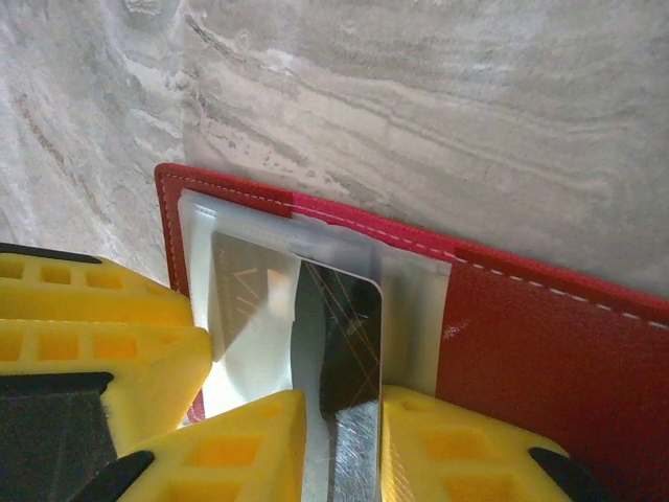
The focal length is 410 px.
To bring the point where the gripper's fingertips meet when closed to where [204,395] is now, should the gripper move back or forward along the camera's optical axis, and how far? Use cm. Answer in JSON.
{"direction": "forward", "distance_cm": 4.5}

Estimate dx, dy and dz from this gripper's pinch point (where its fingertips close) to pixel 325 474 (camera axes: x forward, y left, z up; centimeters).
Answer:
(0.6, 0.4, -1.9)

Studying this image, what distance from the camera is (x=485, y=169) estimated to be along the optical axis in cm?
6.6

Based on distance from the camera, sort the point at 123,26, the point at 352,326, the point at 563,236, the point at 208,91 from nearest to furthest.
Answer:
the point at 563,236 → the point at 352,326 → the point at 208,91 → the point at 123,26

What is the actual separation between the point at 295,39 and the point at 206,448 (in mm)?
81

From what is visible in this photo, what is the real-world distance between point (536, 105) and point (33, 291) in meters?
0.125

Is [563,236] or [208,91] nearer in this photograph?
[563,236]

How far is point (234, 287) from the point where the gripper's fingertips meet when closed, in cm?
4.1

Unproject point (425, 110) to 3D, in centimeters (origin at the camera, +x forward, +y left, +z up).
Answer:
(7.0, -1.6, 2.4)

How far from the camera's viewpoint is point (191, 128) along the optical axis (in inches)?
4.76

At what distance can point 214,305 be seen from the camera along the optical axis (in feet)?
0.388

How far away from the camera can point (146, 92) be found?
133 mm

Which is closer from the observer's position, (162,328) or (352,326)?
(352,326)

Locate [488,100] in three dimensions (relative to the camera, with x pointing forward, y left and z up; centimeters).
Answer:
(6.3, -2.4, 2.3)

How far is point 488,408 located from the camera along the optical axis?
0.246 ft

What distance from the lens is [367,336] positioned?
0.081 metres

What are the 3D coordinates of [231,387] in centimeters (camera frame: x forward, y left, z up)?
(12.3, 3.2, -4.1)

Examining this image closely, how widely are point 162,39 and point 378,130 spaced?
82 millimetres

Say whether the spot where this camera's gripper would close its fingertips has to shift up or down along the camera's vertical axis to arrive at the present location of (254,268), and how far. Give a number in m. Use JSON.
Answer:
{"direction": "up", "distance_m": 0.031}

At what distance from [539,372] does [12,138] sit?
33.7cm

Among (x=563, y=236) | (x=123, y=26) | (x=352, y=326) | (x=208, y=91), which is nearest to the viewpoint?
(x=563, y=236)

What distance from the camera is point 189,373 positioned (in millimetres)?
113

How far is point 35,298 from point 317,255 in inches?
3.21

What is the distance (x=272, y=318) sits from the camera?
10.0 cm

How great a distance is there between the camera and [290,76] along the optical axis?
8.9 cm

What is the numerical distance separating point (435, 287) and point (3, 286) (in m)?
0.109

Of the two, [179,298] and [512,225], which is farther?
[179,298]
